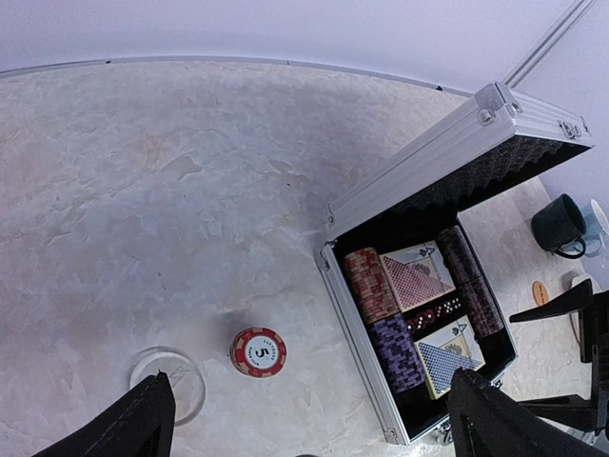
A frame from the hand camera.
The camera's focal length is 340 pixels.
Input: How far is it from point (150,230) over to point (492,387) in millimeters?
Output: 292 mm.
Input: distance from camera to point (215,365) in millimeters?
Output: 258 mm.
Input: closer one? point (134,335) / point (150,230)
Output: Point (134,335).
Input: Between point (394,185) and point (371,299), which is nearer the lens?
Output: Point (394,185).
Input: Given point (68,172) and point (492,387), return the one closer to the camera.
Output: Point (492,387).
Input: Length of the straight line joining point (68,172) and point (134,335) in millimeters?
Output: 180 mm.
